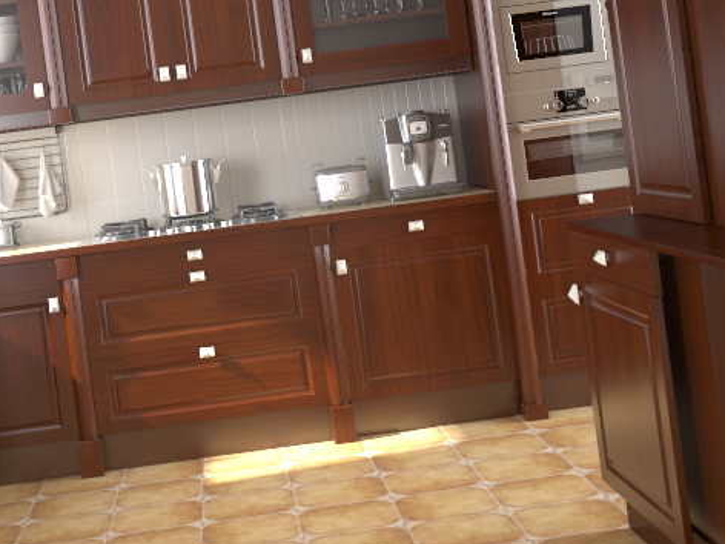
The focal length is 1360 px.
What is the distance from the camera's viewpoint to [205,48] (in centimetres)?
486

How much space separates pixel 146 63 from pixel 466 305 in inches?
56.7

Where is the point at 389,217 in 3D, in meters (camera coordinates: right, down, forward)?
(0.09, -0.20, 4.87)

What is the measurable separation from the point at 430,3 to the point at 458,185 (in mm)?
671

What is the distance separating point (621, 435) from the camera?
3366 millimetres

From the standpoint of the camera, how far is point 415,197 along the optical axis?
5009 millimetres

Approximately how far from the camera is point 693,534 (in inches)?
123

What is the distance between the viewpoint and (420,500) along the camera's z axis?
4.09m

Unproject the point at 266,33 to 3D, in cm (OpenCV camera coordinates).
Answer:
(-35, -87, 488)

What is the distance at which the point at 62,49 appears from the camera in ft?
15.8

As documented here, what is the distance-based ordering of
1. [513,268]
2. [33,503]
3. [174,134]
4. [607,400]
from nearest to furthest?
1. [607,400]
2. [33,503]
3. [513,268]
4. [174,134]

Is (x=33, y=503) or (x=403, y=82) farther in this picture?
(x=403, y=82)

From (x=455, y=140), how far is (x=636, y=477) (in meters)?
2.40

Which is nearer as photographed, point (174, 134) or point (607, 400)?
point (607, 400)

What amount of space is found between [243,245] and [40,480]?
1.10m

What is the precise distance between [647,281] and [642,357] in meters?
0.20

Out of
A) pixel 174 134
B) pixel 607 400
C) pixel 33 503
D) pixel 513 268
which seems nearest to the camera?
pixel 607 400

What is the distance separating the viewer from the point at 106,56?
4.82 metres

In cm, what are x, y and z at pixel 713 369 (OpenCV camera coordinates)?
(70, 19, 285)

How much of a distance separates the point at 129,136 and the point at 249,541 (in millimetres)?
2028

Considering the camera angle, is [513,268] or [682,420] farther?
[513,268]

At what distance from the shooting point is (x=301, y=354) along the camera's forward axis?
16.1ft

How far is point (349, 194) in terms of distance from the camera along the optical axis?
508 cm
